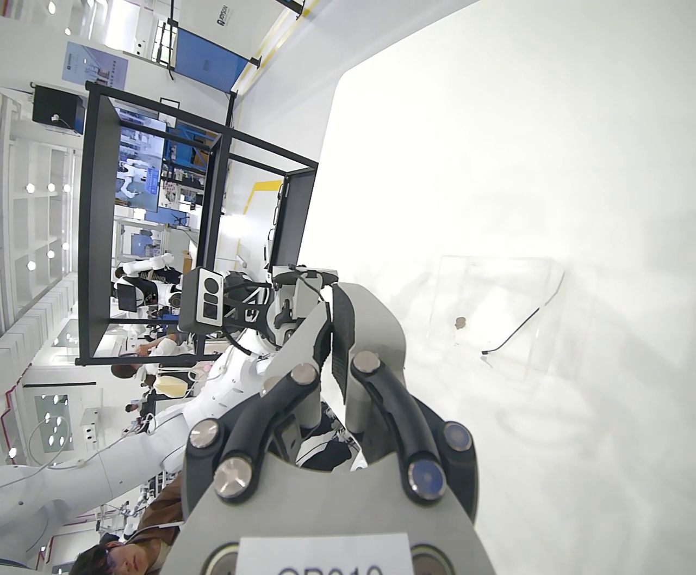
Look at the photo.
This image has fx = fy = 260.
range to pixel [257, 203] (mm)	3002
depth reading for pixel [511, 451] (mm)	224
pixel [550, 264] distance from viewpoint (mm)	214
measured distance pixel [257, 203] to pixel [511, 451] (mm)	3180
